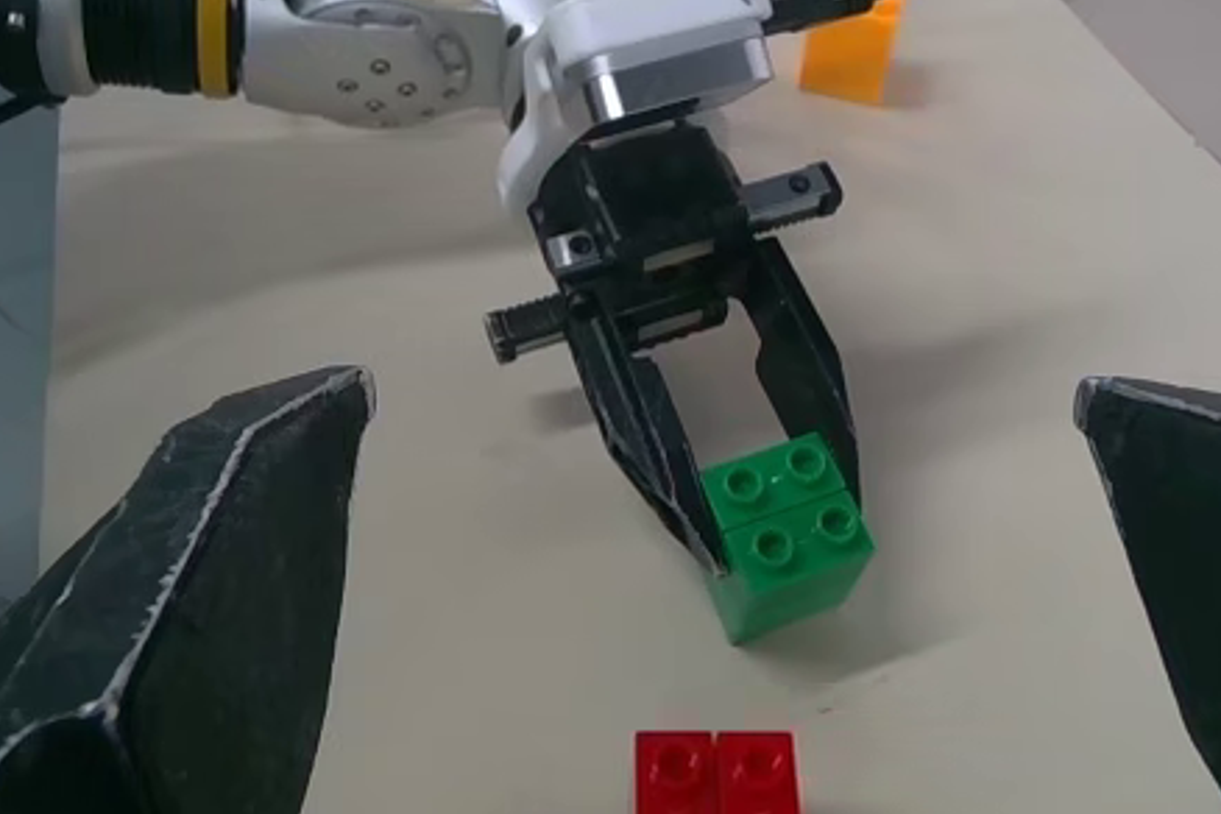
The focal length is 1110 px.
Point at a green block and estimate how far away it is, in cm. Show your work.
Location: (801, 556)
Opposite edges: (711, 596), (869, 534)
Apparent size = √((869 − 711)² + (596 − 534)²) = 170 px
True size ≈ 4.0 cm
Depth = focal length × true size ÷ apparent size = 1110 × 4.0 ÷ 170 = 26.1 cm
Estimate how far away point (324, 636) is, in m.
0.087
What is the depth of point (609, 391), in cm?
26.3
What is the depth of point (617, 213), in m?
0.268
